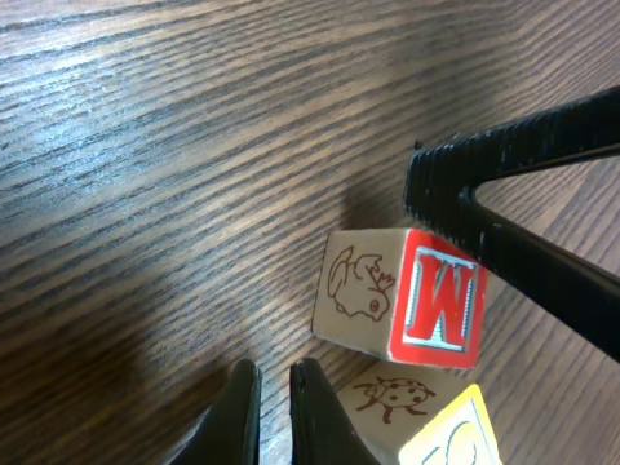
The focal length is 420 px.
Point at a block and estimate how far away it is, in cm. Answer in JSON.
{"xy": [402, 286], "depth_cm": 9.5}
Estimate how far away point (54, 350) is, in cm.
8.8
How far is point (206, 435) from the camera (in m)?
0.062
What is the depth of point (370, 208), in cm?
12.8
